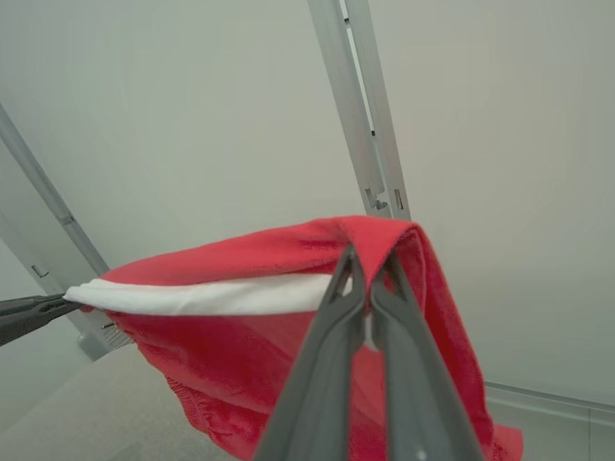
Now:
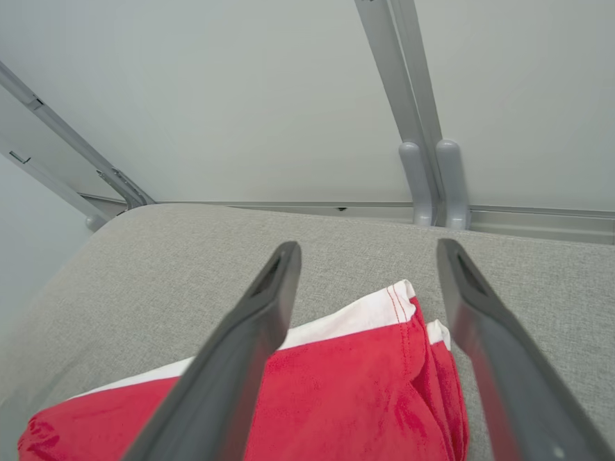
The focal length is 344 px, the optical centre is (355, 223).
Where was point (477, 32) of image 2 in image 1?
[456, 246]
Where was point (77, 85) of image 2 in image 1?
[113, 215]
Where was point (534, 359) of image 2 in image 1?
on the gripper
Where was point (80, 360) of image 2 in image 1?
out of view
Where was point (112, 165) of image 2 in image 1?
hidden
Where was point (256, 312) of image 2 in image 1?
on the gripper
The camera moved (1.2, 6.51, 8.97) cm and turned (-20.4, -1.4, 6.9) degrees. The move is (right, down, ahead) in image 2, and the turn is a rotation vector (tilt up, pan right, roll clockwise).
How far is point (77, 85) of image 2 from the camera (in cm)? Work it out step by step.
In image 1: (113, 215)
Lens distortion: too large to triangulate
Depth by eye ≈ 82.3 cm
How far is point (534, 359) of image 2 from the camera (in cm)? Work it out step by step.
In image 1: it moves with the camera, so can't triangulate
Depth by eye ≈ 6.7 cm
